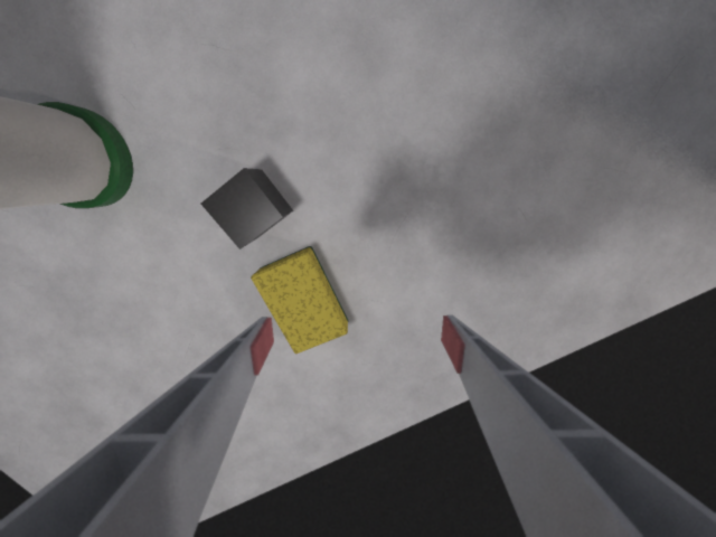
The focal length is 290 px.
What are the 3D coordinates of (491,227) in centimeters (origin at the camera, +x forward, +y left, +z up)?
(30.2, -13.8, 4.2)

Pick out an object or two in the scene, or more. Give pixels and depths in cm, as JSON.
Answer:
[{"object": "sponge", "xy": [301, 300], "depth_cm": 29.1}, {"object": "block", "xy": [246, 206], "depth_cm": 24.5}]

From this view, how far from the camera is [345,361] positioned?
34.8cm

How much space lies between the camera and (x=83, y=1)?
0.794ft

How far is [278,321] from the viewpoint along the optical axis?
0.977 feet

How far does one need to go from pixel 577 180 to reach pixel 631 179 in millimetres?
54

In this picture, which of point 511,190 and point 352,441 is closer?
point 511,190

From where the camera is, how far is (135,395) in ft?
1.175

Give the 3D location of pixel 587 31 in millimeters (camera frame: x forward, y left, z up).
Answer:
(253, -199, 205)

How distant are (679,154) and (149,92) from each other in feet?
1.648

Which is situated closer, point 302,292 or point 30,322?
point 302,292

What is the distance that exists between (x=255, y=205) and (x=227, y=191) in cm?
2.4

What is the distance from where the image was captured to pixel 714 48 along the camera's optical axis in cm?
25.8

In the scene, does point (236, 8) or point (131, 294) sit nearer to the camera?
point (236, 8)

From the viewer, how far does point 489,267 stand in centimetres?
31.5

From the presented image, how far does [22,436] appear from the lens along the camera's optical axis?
37.5 cm

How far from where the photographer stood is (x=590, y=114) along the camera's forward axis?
27.2 cm

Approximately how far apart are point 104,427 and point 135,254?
245 millimetres
